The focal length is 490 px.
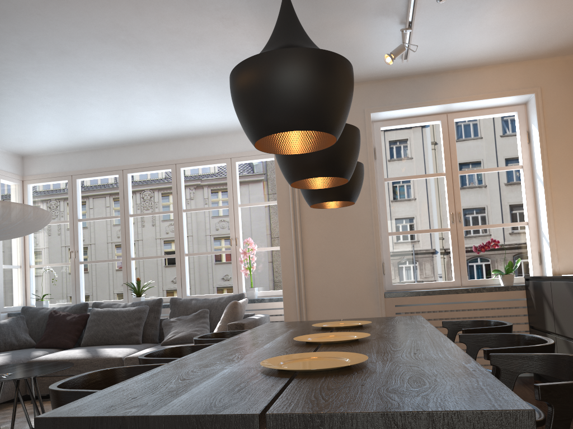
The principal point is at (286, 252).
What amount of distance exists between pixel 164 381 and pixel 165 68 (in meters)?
3.28

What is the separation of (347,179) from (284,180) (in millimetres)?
2514

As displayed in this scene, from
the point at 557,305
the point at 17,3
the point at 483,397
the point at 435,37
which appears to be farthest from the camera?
the point at 435,37

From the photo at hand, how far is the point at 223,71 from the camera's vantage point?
4.22m

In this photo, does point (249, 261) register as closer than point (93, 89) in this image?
No

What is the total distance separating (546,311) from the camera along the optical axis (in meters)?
3.79

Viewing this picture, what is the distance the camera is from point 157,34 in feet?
11.6

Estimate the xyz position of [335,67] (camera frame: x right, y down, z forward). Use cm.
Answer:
(15, -56, 149)

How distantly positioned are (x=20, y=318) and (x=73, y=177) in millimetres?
1845

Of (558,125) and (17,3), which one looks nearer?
(17,3)

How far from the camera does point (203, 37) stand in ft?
11.9

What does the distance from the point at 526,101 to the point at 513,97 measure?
0.70 ft

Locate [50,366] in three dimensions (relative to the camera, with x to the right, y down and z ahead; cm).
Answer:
(-167, 81, 349)

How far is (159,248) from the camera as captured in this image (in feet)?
207

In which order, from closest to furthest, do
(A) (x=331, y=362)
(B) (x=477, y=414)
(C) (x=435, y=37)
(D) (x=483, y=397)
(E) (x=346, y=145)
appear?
(B) (x=477, y=414) → (D) (x=483, y=397) → (A) (x=331, y=362) → (E) (x=346, y=145) → (C) (x=435, y=37)

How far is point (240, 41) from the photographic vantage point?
3.71 metres

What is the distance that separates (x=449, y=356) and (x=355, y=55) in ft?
10.3

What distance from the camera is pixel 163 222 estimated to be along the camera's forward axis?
6327cm

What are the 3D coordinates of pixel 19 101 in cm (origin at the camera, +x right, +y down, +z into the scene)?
(-248, -139, 459)

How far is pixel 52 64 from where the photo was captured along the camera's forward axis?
390 centimetres

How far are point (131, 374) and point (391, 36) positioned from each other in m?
3.16

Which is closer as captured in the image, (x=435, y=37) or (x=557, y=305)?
(x=557, y=305)

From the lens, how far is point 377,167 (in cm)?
481
